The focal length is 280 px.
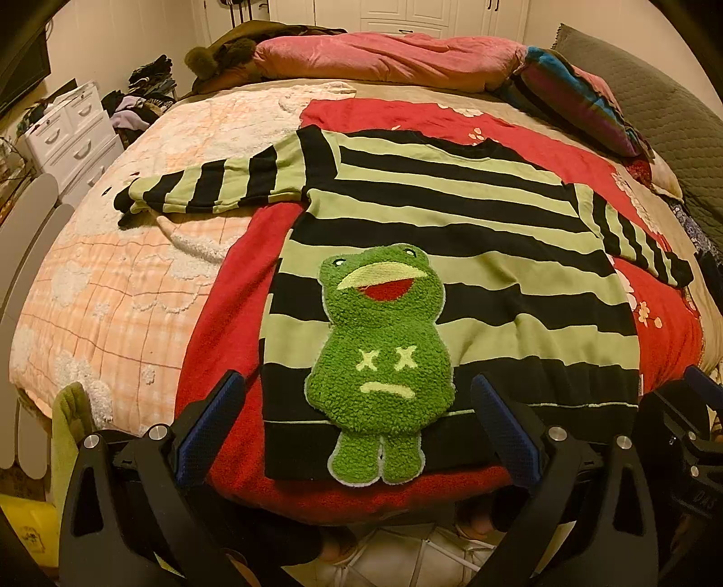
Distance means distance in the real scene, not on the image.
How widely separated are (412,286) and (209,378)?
188 mm

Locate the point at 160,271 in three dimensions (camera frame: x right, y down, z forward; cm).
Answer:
(-23.9, -3.2, 27.1)

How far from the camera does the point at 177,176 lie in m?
0.353

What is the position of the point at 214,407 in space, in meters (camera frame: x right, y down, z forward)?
(-0.052, 0.039, 0.084)

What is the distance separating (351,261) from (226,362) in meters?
0.138

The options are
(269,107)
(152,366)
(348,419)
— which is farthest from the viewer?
(269,107)

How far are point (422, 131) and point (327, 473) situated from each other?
0.525m

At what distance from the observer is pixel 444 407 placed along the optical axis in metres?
0.182

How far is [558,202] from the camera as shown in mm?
341

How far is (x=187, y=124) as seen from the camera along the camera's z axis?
53.5 centimetres

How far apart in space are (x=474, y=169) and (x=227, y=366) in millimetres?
427

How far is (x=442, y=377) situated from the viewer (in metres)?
0.188

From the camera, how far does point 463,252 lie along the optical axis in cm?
27.7

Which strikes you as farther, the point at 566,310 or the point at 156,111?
the point at 156,111

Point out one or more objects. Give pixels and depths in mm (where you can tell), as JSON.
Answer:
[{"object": "multicoloured striped pillow", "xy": [583, 100]}, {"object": "peach checked blanket", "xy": [118, 271]}, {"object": "pink quilt", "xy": [384, 57]}, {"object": "small black-and-light-green striped knitted sweater", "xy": [452, 253], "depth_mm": 277}]

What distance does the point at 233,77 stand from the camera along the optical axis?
27.56 inches

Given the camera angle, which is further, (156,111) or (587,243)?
(156,111)

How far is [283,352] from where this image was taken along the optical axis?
201 mm
